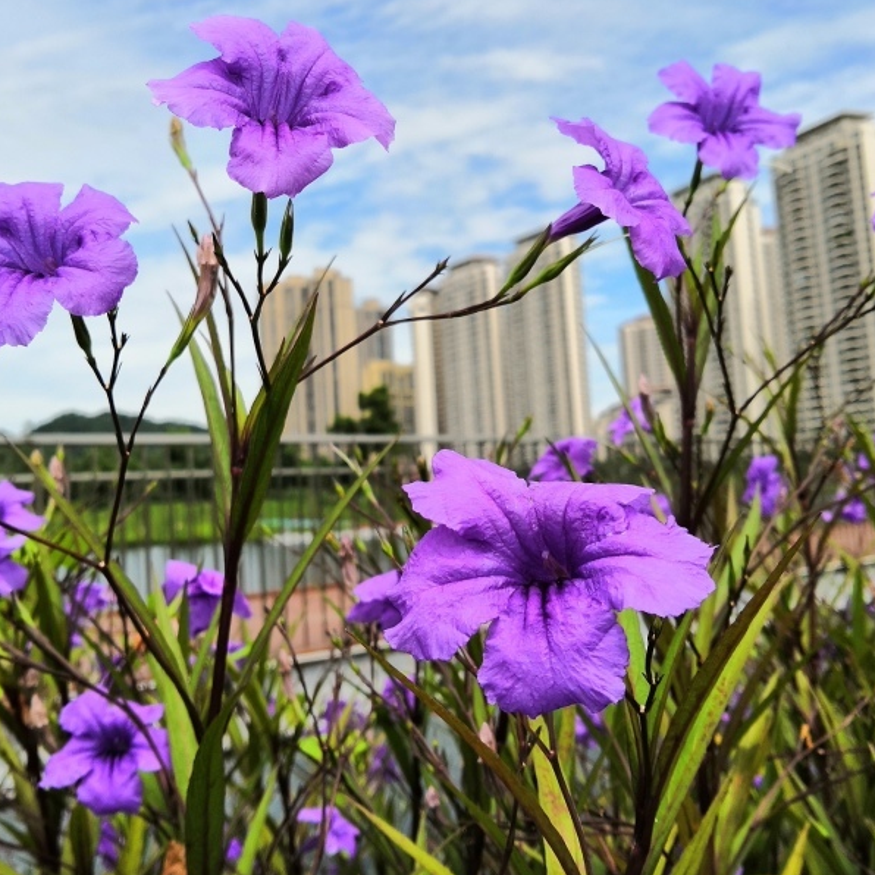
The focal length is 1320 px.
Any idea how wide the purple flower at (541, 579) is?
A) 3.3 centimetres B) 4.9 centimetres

B) 4.9 centimetres

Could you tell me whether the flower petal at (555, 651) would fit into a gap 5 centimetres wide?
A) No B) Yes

B) Yes

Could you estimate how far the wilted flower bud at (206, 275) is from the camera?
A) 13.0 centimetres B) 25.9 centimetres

B) 25.9 centimetres

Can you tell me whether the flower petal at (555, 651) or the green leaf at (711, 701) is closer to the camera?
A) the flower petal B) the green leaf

A) the flower petal

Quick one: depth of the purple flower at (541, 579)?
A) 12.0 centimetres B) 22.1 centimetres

B) 22.1 centimetres

